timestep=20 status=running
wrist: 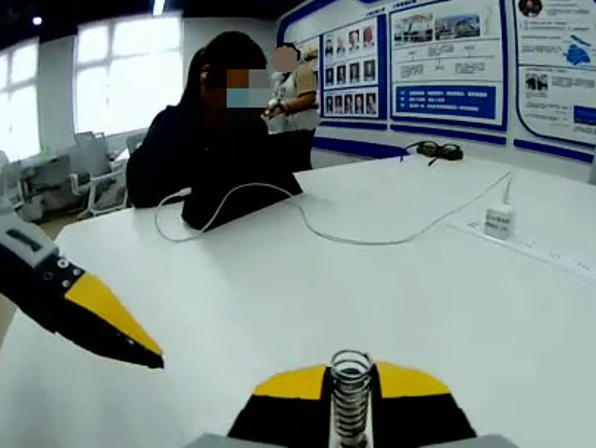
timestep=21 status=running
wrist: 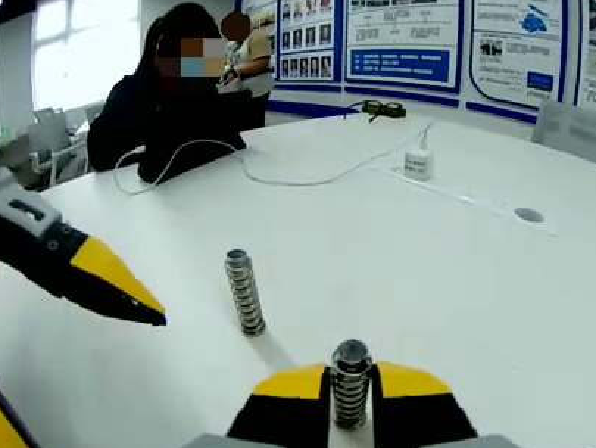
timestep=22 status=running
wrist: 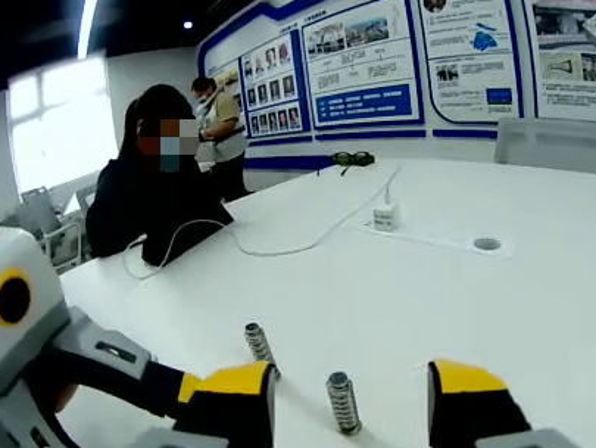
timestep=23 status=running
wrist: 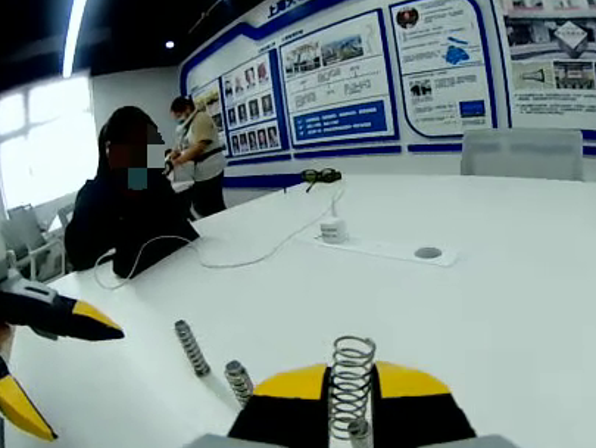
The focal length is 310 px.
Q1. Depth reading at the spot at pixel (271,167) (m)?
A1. 3.42 m

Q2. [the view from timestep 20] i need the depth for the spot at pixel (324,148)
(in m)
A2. 3.86 m

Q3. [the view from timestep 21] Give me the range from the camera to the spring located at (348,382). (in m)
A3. 0.10 m

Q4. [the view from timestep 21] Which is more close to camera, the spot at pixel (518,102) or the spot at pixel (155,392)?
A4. The spot at pixel (155,392)

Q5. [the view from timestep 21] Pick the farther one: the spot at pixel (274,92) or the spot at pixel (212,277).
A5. The spot at pixel (274,92)

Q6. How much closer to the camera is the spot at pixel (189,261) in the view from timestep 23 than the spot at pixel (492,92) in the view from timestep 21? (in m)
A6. 1.07 m

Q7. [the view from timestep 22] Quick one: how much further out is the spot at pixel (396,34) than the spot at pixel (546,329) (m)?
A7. 1.75 m

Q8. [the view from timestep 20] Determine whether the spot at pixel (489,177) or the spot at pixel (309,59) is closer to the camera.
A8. The spot at pixel (489,177)

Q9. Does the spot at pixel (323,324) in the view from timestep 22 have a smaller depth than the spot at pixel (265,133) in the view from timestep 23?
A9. Yes

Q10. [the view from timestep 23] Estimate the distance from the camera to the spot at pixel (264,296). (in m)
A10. 0.39 m

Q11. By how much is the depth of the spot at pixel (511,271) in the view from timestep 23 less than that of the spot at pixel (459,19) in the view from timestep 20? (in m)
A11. 1.43 m

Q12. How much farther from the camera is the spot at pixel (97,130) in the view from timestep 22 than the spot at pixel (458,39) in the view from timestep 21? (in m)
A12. 1.94 m

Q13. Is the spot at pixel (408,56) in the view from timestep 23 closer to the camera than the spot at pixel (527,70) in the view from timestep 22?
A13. No

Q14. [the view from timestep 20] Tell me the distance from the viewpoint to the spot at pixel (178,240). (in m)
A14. 0.41 m

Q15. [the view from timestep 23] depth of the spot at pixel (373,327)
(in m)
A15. 0.29 m

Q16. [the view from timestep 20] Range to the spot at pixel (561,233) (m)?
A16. 0.32 m

